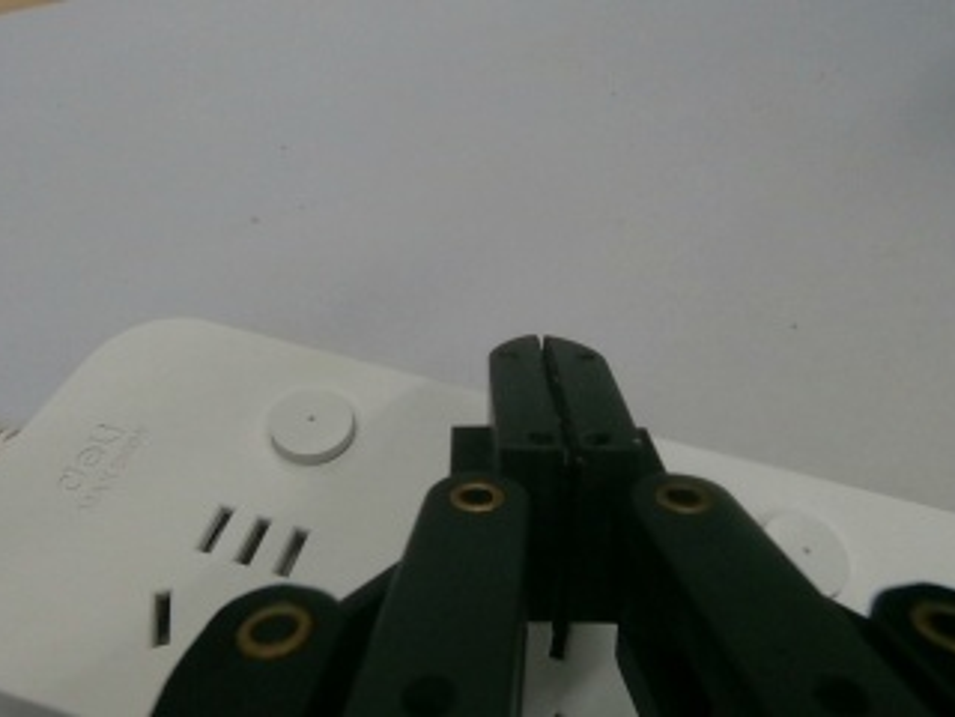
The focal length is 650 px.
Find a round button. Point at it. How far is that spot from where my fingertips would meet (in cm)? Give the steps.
Where the fingertips would meet: at (530, 402), depth ≈ 11.4 cm
Round button: at (311, 428), depth ≈ 11.0 cm
Ahead = object depth - fingertip depth = 11.0 - 11.4 = -0.4 cm
Right of the fingertips ≈ -3.7 cm
Down from the fingertips ≈ 0.4 cm
Distance = √(ahead² + right² + down²) = √((-0.4)² + (-3.7)² + 0.4²) = 3.7 cm
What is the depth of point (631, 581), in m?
0.070
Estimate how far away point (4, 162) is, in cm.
19.9
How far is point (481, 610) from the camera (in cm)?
5.4
